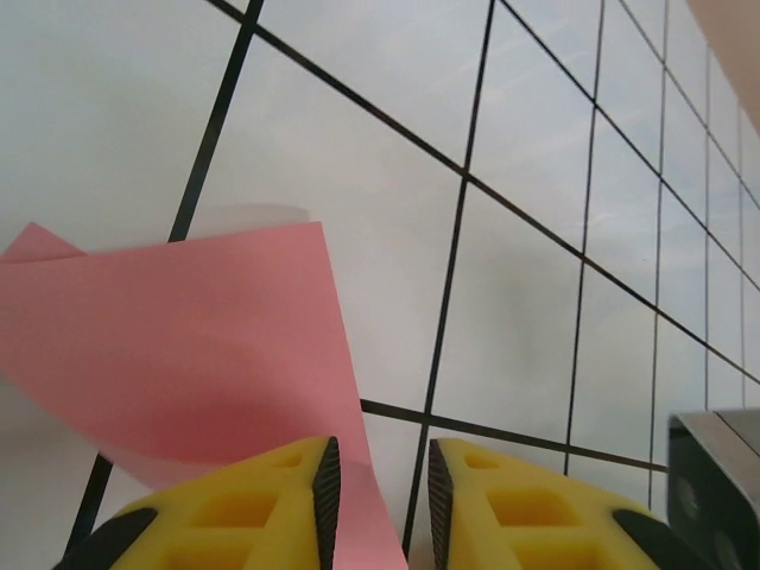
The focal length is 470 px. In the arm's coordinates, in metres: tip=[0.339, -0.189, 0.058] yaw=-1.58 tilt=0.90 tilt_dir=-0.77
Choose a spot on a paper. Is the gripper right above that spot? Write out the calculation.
Paper: pixel (196, 355)
Where the gripper would land: (271, 430)
Offset right in the picture: about -0.022 m
Offset up in the picture: about 0.020 m
Picture right, in the arm's axes = (cos(yaw), sin(yaw)) = (cos(-1.58), sin(-1.58)) = (-0.009, -1.000)
Picture up, in the arm's axes = (-sin(yaw), cos(yaw)) = (1.000, -0.009)
Move = offset right * picture right + offset up * picture up = -0.022 * (-0.009, -1.000) + 0.020 * (1.000, -0.009) = (0.020, 0.022) m
Goal = tip + move = (0.339, -0.189) + (0.020, 0.022) = (0.359, -0.167) m
Distance to move = sqrt(0.020^2 + 0.022^2) = 0.030 m
Lined up (within 0.02 m)? 0.030 >= 0.02, so no
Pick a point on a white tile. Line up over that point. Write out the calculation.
White tile: pixel (505, 368)
Where the gripper would land: (271, 430)
Offset right in the picture: about 0.110 m
Offset up in the picture: about 0.014 m
Picture right, in the arm's axes = (cos(yaw), sin(yaw)) = (cos(-1.58), sin(-1.58)) = (-0.009, -1.000)
Picture up, in the arm's axes = (-sin(yaw), cos(yaw)) = (1.000, -0.009)
Move = offset right * picture right + offset up * picture up = 0.110 * (-0.009, -1.000) + 0.014 * (1.000, -0.009) = (0.013, -0.110) m
Goal = tip + move = (0.339, -0.189) + (0.013, -0.110) = (0.352, -0.299) m
Distance to move = sqrt(0.013^2 + (-0.110)^2) = 0.111 m
Lined up already (within 0.02 m)? 0.111 >= 0.02, so no
